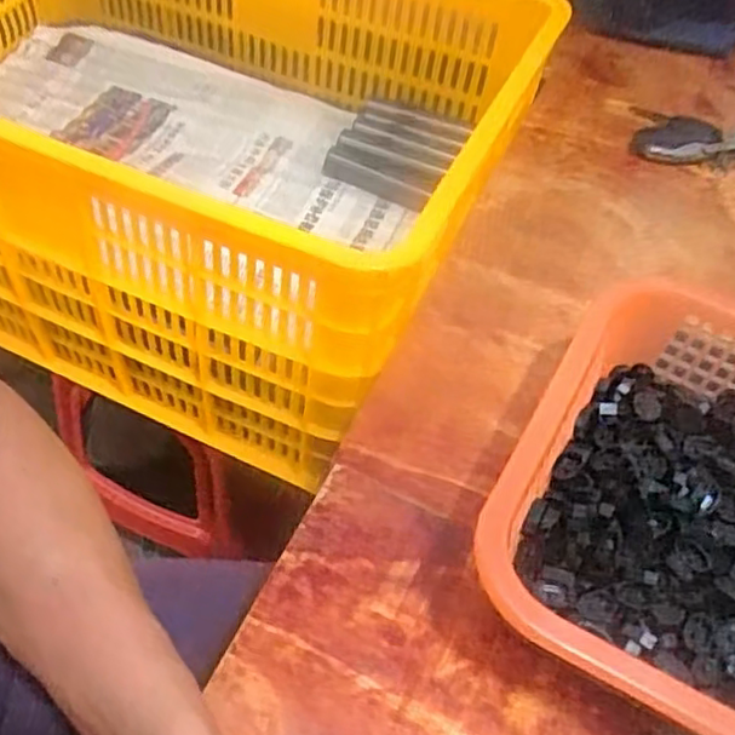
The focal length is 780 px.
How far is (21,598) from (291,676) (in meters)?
0.15

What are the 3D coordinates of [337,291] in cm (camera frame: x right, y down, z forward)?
(-2.1, -5.0, 51.9)

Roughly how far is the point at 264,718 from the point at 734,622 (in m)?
0.26

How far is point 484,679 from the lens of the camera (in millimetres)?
428

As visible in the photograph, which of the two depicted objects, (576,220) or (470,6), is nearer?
(576,220)

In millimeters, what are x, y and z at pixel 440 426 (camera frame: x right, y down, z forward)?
(47, 40, 524)

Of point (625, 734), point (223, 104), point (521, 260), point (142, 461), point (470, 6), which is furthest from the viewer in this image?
point (142, 461)

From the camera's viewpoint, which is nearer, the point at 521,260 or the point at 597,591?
the point at 597,591

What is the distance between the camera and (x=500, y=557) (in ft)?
1.23

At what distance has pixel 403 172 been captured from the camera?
77.8 cm

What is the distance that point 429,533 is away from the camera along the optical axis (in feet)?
1.56

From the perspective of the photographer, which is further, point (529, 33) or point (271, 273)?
point (529, 33)

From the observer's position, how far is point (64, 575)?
0.35 meters

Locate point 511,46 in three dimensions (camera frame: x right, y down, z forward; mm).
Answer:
(131, -297, 759)

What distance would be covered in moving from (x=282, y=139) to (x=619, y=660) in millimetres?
609

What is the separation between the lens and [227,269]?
0.55 m

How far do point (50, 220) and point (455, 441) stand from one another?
1.141ft

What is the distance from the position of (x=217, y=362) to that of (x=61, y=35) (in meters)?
0.46

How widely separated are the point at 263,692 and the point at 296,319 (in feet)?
0.85

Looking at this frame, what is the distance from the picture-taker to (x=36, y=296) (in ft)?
2.27

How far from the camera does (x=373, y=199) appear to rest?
77.2 cm

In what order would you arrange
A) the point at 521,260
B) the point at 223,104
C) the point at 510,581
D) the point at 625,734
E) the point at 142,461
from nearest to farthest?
the point at 510,581, the point at 625,734, the point at 521,260, the point at 223,104, the point at 142,461

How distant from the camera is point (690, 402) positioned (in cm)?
51.3
